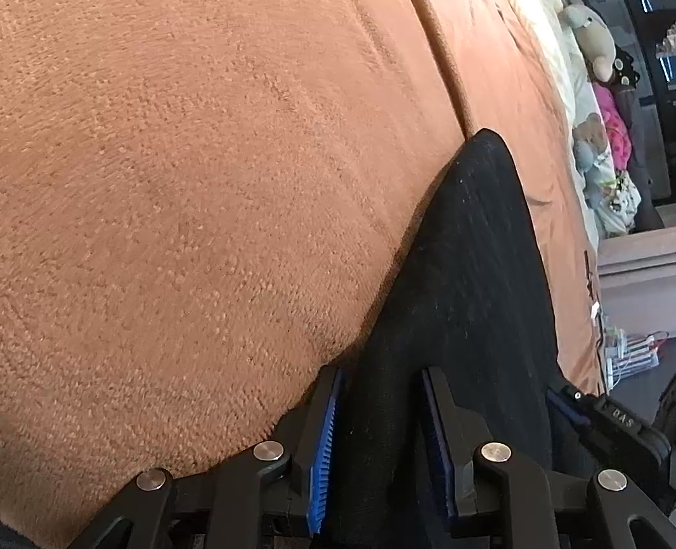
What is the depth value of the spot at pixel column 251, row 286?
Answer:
roughly 104 mm
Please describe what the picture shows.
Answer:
The picture shows black gripper jaws with blue inner pads around a dark piece of fabric on an orange-brown fleecy cover, with plush toys and other household items in the background.
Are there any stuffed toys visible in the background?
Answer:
Yes, stuffed toys are visible in the background.
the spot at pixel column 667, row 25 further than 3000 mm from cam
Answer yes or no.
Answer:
no
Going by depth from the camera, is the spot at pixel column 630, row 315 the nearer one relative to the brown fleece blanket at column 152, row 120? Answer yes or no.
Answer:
no
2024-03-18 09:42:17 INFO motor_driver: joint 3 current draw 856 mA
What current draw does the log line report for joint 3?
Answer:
The log line reports a current draw of 856 mA.
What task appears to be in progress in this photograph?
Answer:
Handling a black cloth item.
